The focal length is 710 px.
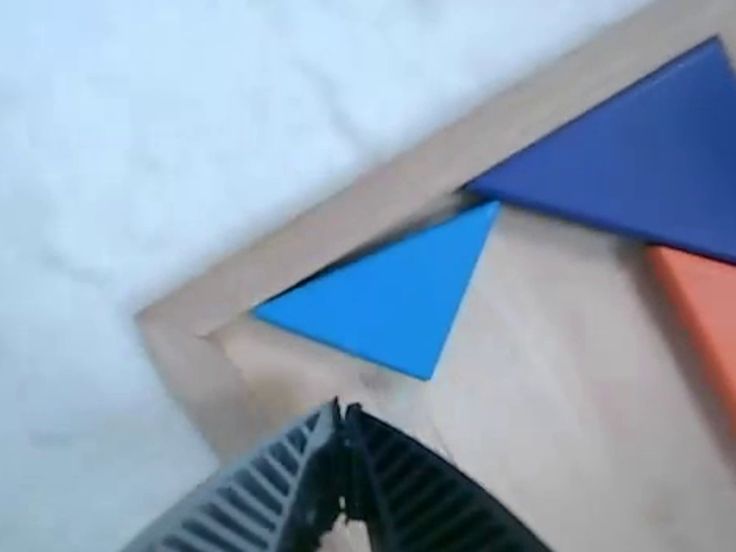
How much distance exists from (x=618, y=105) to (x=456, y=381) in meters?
0.058

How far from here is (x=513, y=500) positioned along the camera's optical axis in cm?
14.0

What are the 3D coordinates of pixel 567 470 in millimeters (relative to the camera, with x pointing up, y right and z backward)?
(-38, 39, -138)

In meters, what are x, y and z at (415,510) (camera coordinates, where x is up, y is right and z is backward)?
(-0.032, 0.007, -0.098)

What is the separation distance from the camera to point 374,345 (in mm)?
130

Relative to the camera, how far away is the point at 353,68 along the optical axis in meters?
0.131

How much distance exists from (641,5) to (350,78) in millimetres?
53

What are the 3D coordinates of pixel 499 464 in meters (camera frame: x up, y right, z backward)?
(-0.037, 0.026, -0.139)

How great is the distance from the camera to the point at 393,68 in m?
0.131

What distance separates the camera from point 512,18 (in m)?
0.129

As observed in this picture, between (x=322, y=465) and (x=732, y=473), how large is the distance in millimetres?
83

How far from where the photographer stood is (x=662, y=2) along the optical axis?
12.0 cm

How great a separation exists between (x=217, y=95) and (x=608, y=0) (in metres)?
0.072

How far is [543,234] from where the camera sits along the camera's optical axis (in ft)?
0.435

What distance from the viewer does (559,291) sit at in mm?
134

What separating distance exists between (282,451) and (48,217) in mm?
67

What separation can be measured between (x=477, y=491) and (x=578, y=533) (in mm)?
53

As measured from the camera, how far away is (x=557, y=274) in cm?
13.4
